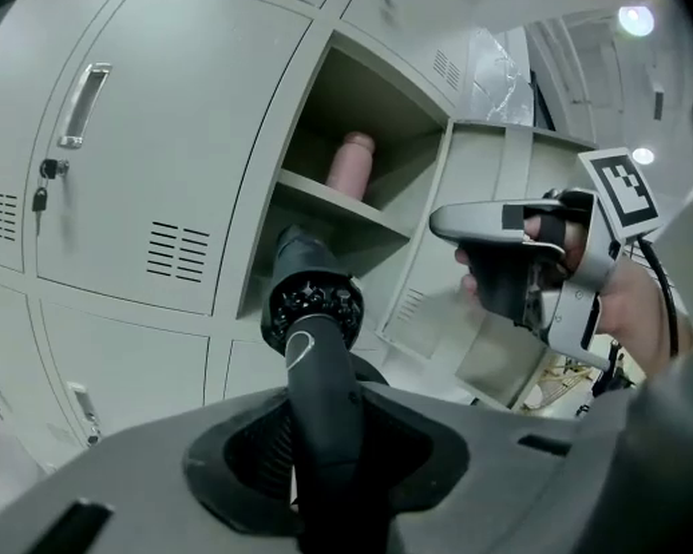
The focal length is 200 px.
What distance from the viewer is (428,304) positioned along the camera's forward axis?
1.093 feet

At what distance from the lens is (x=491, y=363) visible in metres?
0.250

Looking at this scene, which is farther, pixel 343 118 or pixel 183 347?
pixel 343 118

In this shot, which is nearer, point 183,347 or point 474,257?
point 474,257

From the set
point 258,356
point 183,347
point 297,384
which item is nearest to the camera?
point 297,384

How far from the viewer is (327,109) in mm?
412

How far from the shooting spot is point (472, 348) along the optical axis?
27.3cm

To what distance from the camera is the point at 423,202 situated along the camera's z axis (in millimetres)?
403

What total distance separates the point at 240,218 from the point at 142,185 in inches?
4.59

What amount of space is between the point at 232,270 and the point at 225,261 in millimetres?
14

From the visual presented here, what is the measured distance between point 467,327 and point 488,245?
0.583ft

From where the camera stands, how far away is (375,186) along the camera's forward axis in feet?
1.786

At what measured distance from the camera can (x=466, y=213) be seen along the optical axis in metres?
0.154

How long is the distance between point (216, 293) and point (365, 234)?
1.305ft

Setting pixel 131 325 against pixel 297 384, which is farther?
pixel 131 325

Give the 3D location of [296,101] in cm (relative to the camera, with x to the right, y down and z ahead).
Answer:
(-5.1, -20.7, 19.0)

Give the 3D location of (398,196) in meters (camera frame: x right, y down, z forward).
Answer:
(0.125, -0.192, 0.467)

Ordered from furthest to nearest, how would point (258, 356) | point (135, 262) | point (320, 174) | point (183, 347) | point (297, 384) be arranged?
point (320, 174) → point (258, 356) → point (183, 347) → point (135, 262) → point (297, 384)

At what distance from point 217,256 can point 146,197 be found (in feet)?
0.342

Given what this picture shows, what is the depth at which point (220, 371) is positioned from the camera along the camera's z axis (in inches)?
9.63

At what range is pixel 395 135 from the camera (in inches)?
17.65

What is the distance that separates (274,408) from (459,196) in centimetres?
37.4

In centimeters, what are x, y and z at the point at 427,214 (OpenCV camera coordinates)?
(13.9, -10.6, 33.4)
